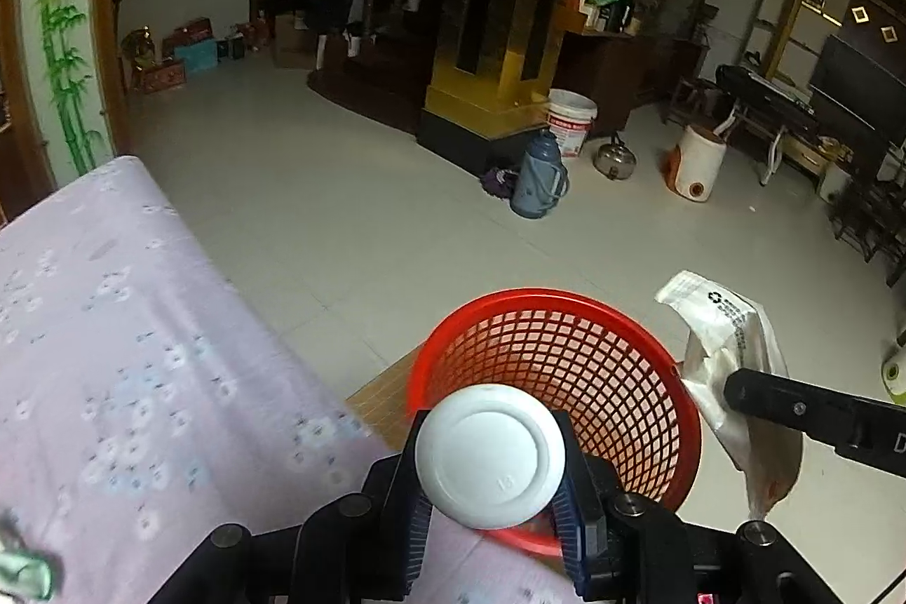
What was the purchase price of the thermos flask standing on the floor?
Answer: The purchase price of the flask cannot be determined from the photo.
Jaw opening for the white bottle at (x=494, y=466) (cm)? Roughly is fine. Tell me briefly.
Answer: Something like 3 centimeters.
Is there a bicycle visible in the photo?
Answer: No, there is no bicycle visible in the photo.
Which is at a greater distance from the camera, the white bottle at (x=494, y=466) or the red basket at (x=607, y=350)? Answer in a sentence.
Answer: It's the red basket.
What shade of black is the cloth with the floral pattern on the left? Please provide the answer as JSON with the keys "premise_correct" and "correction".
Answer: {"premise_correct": false, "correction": "The floral cloth is not black; it is a pale lilac or pink colour."}
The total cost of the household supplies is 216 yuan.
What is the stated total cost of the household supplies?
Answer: 216 yuan
